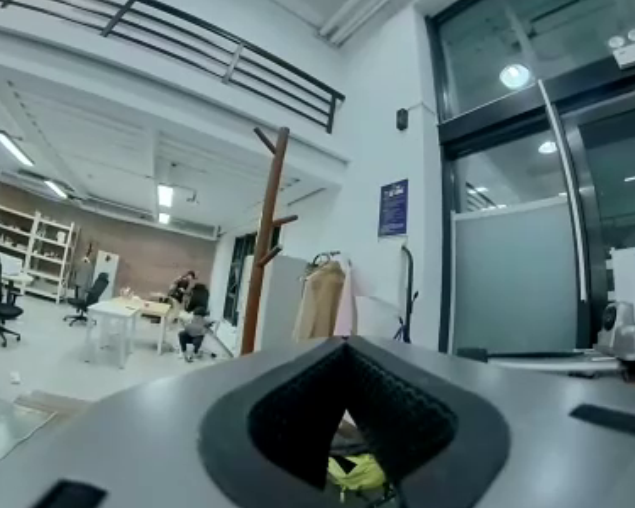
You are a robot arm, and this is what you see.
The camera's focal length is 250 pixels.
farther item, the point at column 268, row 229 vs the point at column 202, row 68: the point at column 202, row 68
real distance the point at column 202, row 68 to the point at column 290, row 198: 2.01 metres
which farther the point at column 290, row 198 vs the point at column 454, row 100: the point at column 290, row 198
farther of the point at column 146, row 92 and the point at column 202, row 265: the point at column 202, row 265
